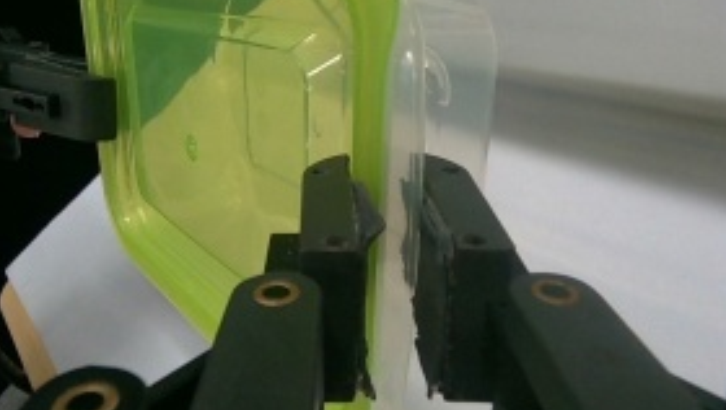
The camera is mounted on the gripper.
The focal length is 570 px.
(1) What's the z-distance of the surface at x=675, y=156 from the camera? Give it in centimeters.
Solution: Somewhere near 25.3cm.
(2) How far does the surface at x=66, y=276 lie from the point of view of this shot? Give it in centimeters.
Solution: I'd say 43.0cm.
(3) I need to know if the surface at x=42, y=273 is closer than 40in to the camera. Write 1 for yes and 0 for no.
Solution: 1
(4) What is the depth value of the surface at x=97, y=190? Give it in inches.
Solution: Looks like 18.9in.
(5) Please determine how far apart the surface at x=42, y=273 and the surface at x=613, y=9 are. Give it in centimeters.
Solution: They're about 45.0cm apart.
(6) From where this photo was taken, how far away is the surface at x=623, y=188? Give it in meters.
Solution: 0.257m, roughly.
